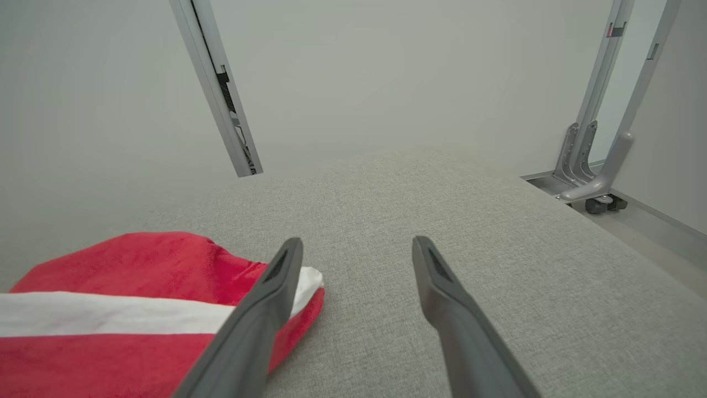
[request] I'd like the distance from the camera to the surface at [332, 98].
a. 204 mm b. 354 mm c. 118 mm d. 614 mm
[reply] d. 614 mm
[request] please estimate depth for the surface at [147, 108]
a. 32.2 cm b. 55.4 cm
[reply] b. 55.4 cm
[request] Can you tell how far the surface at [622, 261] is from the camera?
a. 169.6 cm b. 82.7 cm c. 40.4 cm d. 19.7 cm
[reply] d. 19.7 cm
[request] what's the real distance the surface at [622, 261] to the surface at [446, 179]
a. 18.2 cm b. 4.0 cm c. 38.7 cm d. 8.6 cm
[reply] a. 18.2 cm
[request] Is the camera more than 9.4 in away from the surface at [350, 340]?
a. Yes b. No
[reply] b. No
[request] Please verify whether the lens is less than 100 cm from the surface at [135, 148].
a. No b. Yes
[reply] b. Yes
